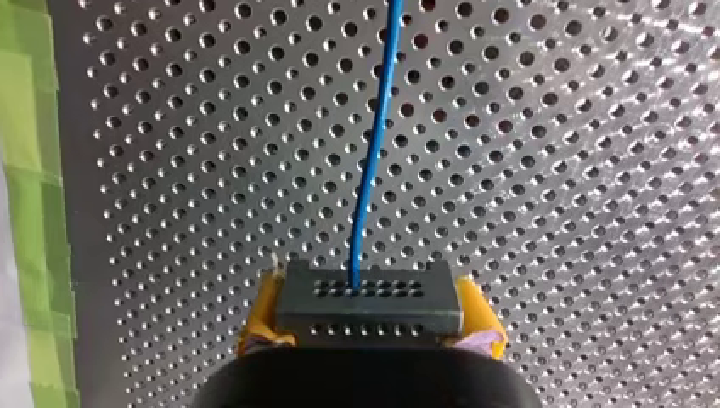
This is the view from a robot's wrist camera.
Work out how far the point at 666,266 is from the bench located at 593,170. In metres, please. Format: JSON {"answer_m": 0.091}
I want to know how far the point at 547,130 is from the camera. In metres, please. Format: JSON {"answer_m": 0.308}
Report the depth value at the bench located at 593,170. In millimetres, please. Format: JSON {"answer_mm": 324}
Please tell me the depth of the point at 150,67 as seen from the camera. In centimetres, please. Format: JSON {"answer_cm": 30.5}
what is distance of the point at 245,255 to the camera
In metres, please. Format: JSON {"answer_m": 0.370}
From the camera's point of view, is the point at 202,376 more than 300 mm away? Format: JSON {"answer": true}
